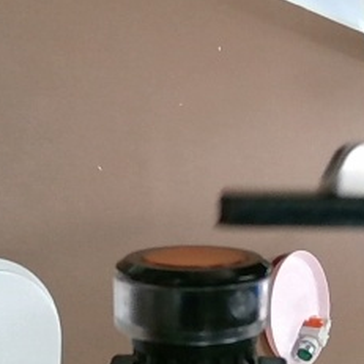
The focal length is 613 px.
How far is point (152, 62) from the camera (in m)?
0.742
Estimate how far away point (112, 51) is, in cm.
69.2
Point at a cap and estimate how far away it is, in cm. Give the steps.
Pixel: (189, 263)
Edge pixels: (114, 295), (266, 295)
Size in pixels = 266 − 114 = 152 px
True size ≈ 3.3 cm
Distance = focal length × true size ÷ size in pixels = 613 × 3.3 ÷ 152 = 13.3 cm
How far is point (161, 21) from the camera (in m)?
0.761
